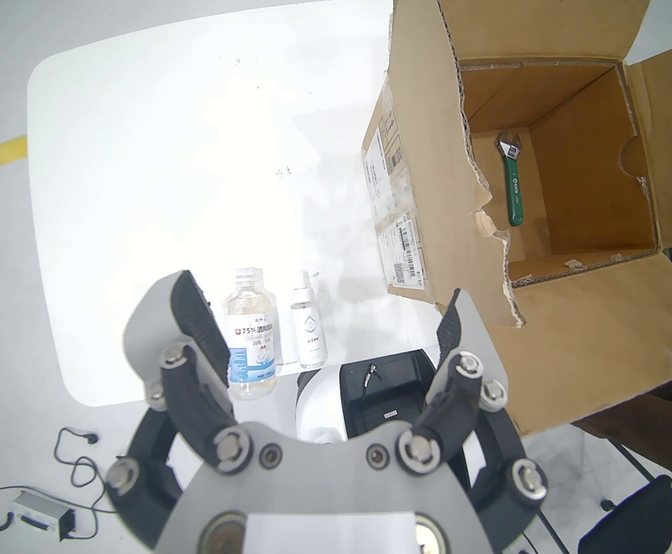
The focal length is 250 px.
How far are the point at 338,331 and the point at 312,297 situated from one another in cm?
6.9

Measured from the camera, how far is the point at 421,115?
178 millimetres

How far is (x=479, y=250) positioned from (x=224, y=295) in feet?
1.16

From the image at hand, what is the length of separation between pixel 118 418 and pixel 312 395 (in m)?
0.86

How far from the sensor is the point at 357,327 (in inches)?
15.93

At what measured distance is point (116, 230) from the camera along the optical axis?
36.6 centimetres

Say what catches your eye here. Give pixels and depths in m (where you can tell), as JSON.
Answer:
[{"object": "slim white spray bottle", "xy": [309, 327], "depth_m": 0.359}, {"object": "clear bottle", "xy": [251, 336]}, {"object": "green handle", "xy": [513, 180], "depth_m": 0.403}]

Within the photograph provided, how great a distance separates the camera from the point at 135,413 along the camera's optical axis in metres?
0.93

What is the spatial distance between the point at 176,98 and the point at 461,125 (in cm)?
44.6

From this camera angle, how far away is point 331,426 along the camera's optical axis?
2.206 feet

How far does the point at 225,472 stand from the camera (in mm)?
52

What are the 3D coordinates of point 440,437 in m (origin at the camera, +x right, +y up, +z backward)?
(0.027, -0.041, -0.063)

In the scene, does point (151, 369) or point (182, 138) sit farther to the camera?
point (182, 138)

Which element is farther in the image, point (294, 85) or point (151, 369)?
point (294, 85)

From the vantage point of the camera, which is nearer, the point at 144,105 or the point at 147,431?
the point at 147,431

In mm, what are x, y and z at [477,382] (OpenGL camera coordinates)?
(44, -33, -79)

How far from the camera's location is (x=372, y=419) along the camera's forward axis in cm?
76.9

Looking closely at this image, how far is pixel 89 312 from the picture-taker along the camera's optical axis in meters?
0.36
